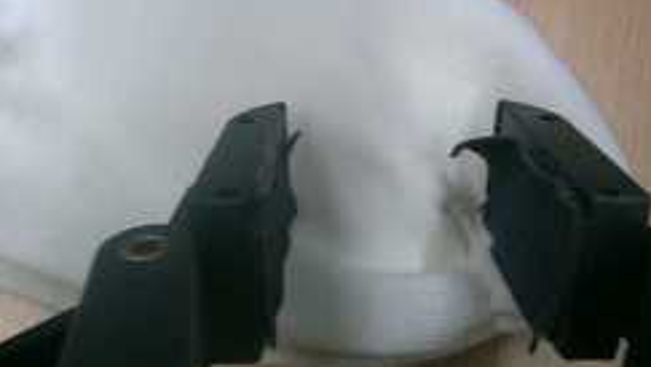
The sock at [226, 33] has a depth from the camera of 11.3 centimetres.
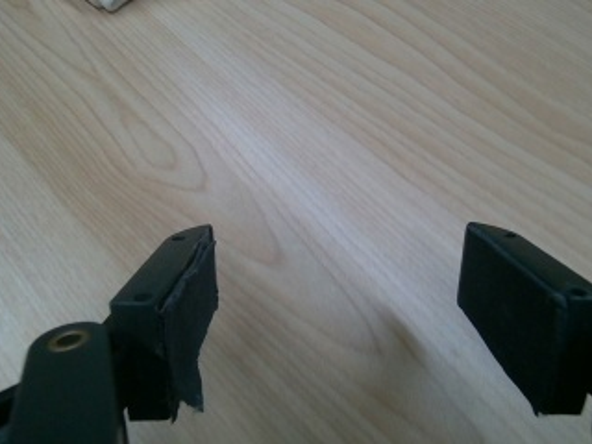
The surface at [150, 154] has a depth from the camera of 14.2 centimetres.
